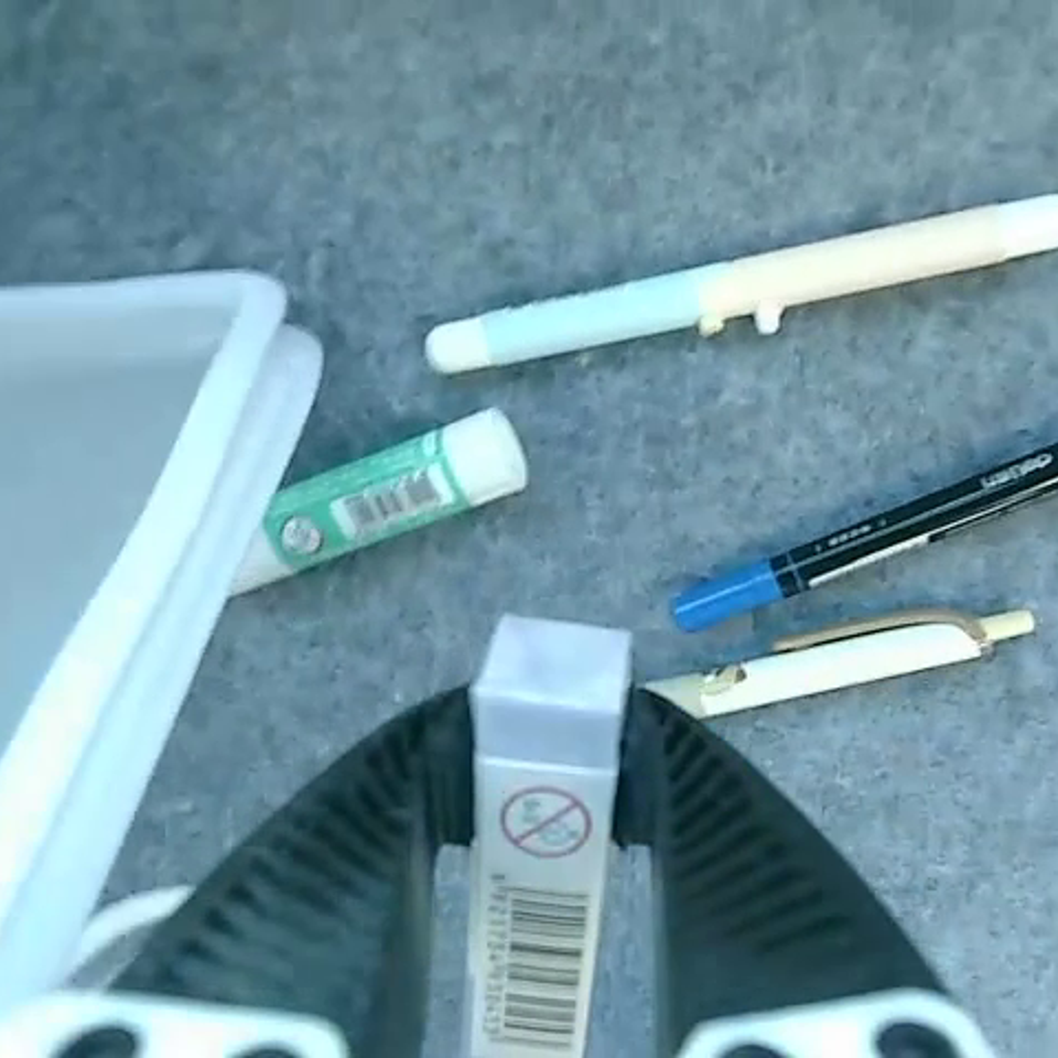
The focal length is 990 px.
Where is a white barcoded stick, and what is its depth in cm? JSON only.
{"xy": [532, 926], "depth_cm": 13.0}
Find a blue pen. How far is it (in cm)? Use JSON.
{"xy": [970, 490], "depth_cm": 22.0}
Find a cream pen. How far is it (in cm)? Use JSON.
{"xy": [840, 655], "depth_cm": 23.0}
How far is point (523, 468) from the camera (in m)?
0.232
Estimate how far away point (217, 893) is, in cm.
8.8
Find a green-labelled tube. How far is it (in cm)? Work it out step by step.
Location: (386, 503)
Edge pixels: (355, 462), (384, 538)
Size in the image = √((384 - 355)² + (538 - 462)²) = 81 px
Actual size ≈ 1.9 cm
Depth = focal length · actual size / size in the image = 990 · 1.9 / 81 = 23.2 cm
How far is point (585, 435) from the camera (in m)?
0.235
